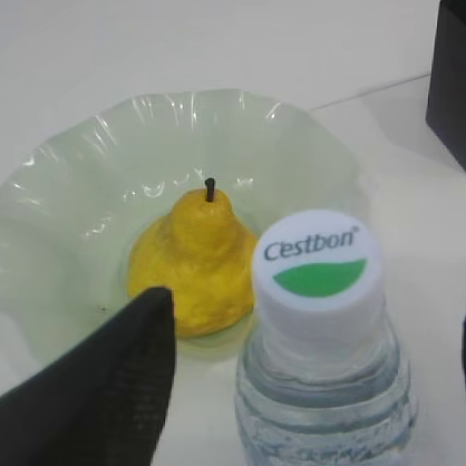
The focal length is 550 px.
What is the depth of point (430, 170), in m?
0.400
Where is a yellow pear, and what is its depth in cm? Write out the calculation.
Position in the image: (194, 253)
Edges: (157, 219), (236, 321)
Size in the image = sqrt((236 - 157)**2 + (321 - 219)**2) = 129 px
Actual size ~ 6.8 cm
Distance from the camera = focal length * actual size / size in the image = 550 * 6.8 / 129 = 29.0 cm
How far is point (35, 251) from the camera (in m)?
0.320
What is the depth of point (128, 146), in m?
0.380
